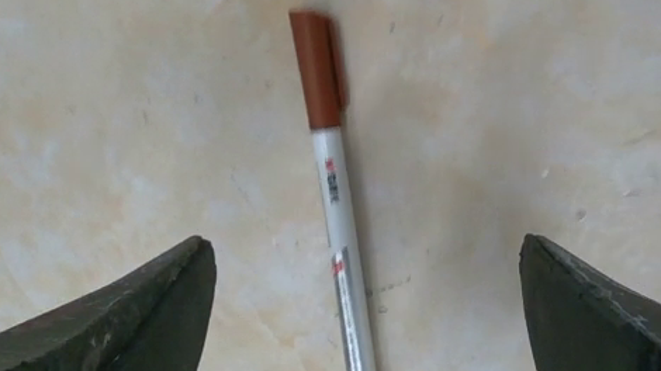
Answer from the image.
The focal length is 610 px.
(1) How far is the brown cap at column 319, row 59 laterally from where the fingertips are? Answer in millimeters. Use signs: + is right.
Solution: -18
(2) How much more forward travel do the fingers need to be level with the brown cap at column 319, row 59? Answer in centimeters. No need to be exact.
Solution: 8
